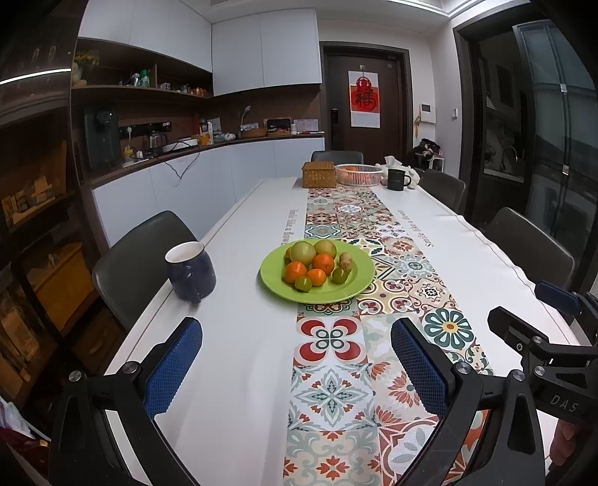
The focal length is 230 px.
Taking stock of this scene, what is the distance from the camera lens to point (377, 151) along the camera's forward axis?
90.63 inches

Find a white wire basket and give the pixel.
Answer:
(360,174)

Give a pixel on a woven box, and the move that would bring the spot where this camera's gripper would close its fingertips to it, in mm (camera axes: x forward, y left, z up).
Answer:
[320, 174], offset (886, -110, 404)

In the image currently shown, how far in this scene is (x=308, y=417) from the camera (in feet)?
0.69

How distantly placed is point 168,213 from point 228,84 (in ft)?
5.97

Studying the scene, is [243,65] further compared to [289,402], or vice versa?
[243,65]

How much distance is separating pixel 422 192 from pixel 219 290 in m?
1.02

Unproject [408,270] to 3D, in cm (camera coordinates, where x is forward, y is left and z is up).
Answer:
(44.0, -23.4, -3.4)

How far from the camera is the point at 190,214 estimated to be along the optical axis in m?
1.36

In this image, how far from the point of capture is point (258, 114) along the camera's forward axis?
6.642ft

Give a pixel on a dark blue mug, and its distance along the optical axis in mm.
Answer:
(191, 270), 364 mm

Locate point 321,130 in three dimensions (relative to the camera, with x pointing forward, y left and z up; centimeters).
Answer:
(207.7, -25.5, 124.8)

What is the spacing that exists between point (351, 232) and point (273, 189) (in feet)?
1.97

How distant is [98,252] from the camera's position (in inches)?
29.64

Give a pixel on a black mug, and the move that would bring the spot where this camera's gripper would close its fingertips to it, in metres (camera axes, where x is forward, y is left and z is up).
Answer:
(397,180), offset (0.837, -0.475, 0.383)

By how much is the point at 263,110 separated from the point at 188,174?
4.065 ft

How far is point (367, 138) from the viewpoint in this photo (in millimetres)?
2234

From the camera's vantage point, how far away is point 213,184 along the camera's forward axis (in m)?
1.64

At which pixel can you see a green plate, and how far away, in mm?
(359, 288), 374 mm

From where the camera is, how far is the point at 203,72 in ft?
4.90

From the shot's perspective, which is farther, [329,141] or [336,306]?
[329,141]

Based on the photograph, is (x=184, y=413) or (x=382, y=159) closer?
(x=184, y=413)
